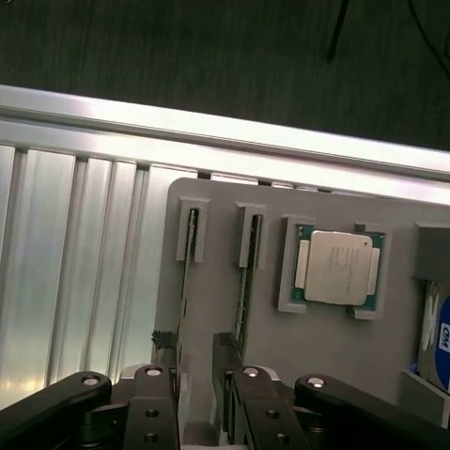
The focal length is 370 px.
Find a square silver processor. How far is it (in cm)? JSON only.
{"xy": [339, 265], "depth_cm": 22.0}
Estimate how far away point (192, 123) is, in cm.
23.8
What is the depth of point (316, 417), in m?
0.096
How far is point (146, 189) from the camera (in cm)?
24.0
